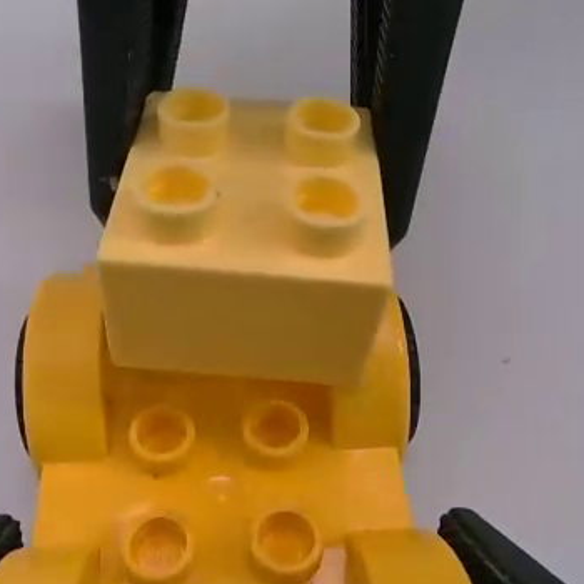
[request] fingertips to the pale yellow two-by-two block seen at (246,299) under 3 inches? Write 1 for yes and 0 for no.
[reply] 1
